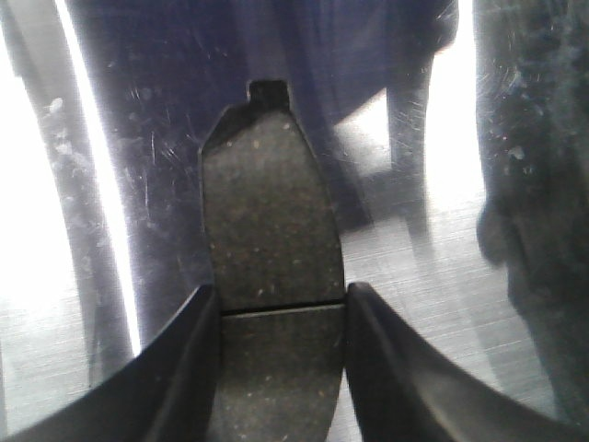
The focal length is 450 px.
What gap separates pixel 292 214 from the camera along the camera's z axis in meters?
0.114

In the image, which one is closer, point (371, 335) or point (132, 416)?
point (132, 416)

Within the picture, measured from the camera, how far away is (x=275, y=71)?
0.304m

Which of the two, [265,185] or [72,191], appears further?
[72,191]

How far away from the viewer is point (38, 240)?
269mm

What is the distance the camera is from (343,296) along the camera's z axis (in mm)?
119

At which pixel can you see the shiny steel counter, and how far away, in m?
[441, 277], 0.285 m

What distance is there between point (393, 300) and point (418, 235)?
45 mm

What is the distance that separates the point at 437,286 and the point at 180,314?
8.57 inches

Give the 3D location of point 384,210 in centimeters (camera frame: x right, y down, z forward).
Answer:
(6.4, 0.4, 29.1)

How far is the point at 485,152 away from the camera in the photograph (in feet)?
1.009

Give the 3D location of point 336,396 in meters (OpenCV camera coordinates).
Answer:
(0.014, 0.053, 0.125)

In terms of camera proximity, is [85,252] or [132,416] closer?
[132,416]

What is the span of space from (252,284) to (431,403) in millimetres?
57

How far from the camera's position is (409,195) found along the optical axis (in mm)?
295

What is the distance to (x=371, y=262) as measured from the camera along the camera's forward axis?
282 millimetres

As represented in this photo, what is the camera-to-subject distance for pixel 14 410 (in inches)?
10.03

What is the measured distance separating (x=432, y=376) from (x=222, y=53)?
268 millimetres
